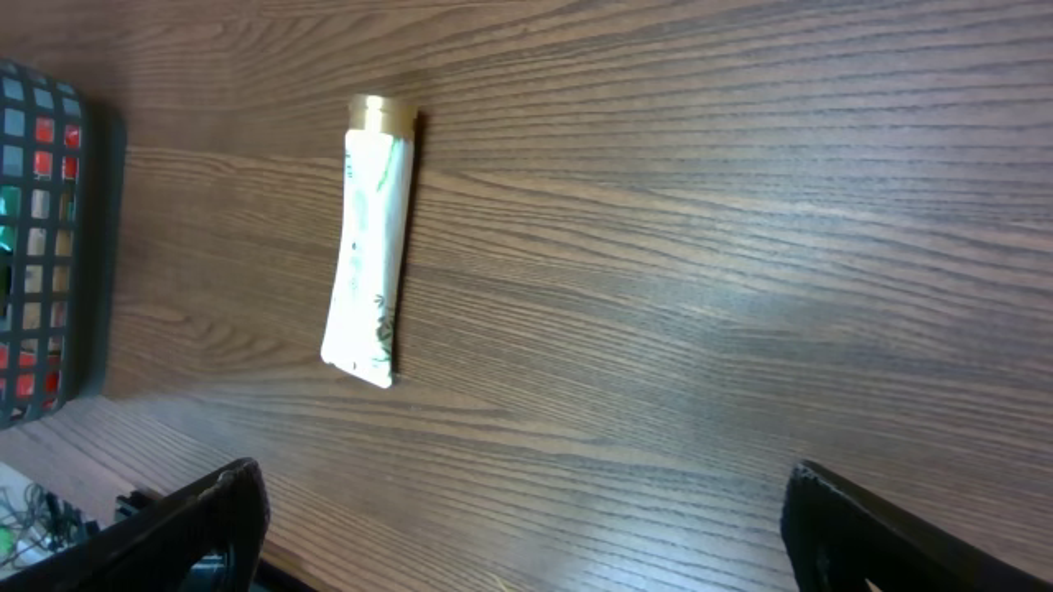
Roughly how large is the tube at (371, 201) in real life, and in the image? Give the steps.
True size ≈ 21.2 cm
Edges: (355, 376), (381, 98)
Size in pixels = √((381 - 355)² + (376 - 98)²) = 279 px
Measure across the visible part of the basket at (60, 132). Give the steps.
True size ≈ 32.8 cm
Edges: (62, 83), (62, 405)
Size in pixels = 405 - 83 = 322 px
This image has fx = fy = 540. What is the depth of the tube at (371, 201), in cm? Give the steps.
Depth = focal length · true size / size in pixels = 540 · 21.2 / 279 = 41.0 cm
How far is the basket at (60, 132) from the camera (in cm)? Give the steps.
Depth = focal length · true size / size in pixels = 540 · 32.8 / 322 = 55.0 cm
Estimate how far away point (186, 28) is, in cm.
52.7
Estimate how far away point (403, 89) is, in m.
0.414
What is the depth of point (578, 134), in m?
0.355
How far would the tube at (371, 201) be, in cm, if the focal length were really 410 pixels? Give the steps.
Depth = focal length · true size / size in pixels = 410 · 21.2 / 279 = 31.2 cm
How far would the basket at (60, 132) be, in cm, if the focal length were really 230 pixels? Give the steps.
Depth = focal length · true size / size in pixels = 230 · 32.8 / 322 = 23.4 cm
